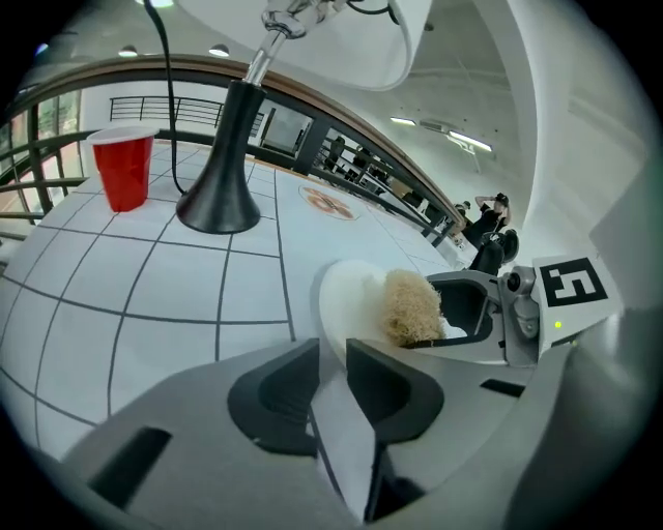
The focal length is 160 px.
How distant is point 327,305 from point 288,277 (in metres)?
0.045

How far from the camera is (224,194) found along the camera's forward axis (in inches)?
5.09

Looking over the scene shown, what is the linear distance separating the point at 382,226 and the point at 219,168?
40.4 cm

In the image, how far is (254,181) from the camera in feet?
0.806

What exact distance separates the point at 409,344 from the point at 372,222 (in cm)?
34.1

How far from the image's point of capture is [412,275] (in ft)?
0.536

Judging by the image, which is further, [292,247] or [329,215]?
[329,215]

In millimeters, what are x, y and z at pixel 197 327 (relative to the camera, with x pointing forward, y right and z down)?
(77, -85, 40)

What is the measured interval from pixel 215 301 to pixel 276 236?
0.330 ft

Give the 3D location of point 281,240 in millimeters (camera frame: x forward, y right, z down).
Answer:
(174, -59, -27)

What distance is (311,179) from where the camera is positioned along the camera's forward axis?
0.419 m

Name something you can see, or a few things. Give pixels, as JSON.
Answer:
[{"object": "red cup", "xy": [124, 166]}]

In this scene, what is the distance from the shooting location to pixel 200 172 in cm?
18.9

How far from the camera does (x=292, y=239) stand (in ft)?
0.609

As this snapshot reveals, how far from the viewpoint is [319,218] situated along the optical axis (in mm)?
262

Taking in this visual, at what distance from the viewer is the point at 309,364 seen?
0.304 feet

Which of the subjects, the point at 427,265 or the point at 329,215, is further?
the point at 427,265

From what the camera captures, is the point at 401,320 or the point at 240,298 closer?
the point at 240,298
